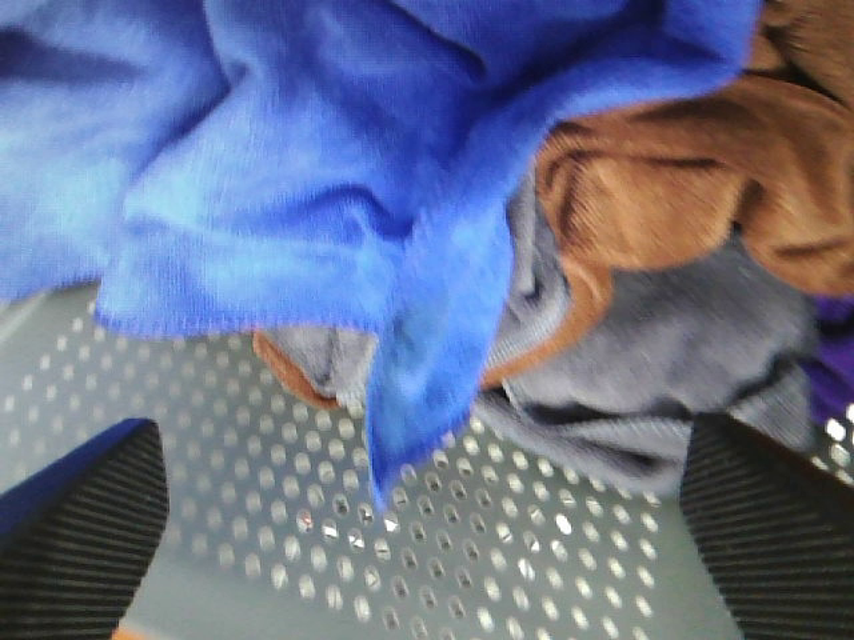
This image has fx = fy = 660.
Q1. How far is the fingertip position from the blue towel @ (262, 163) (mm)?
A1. 95 mm

